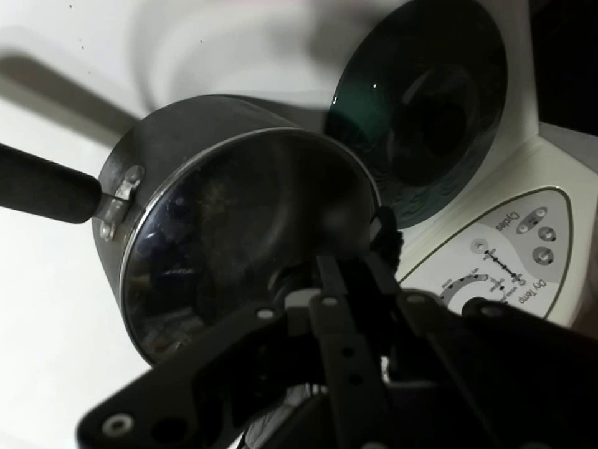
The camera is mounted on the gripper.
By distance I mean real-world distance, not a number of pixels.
A straight line from the spot at pixel (113, 133) to the spot at pixel (290, 69) would be 0.154 m long.
Relative to the camera, the spot at pixel (187, 152) sits at a depth of 0.257 m.
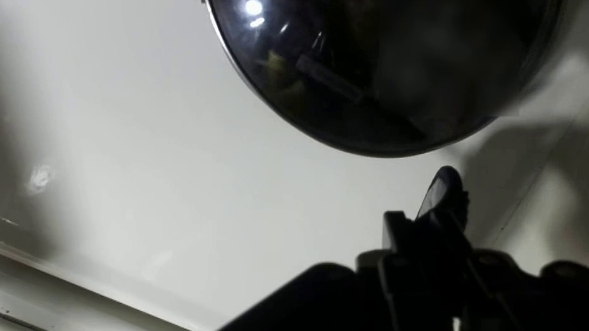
A straight line from the spot at pixel (588, 96) to the spot at pixel (522, 68) would be 0.171 m long.
Relative to the camera, the spot at pixel (242, 61) sits at a depth of 0.238 m.
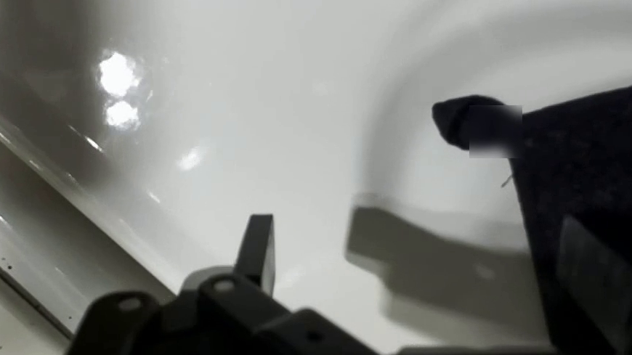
A straight line from the spot at pixel (59, 184) to the spot at pixel (418, 240) would be 0.140 m long.
Relative to the camera, the spot at pixel (60, 32) sits at a depth of 0.201 m.
